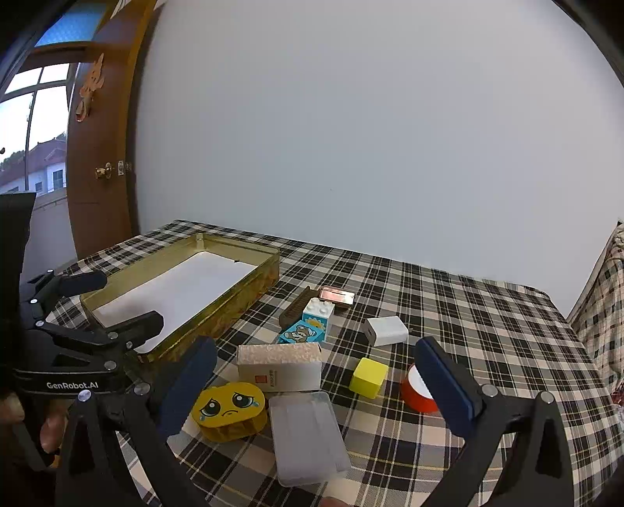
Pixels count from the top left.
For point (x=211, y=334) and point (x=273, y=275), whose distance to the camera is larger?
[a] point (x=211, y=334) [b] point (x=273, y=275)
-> b
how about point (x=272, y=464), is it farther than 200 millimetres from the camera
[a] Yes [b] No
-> b
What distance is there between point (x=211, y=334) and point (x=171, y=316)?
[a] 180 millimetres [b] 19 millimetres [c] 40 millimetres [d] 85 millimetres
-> d
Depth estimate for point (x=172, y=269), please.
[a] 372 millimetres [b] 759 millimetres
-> a
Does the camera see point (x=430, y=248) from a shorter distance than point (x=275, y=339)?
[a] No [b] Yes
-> a
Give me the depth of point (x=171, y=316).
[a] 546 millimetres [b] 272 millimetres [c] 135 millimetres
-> b
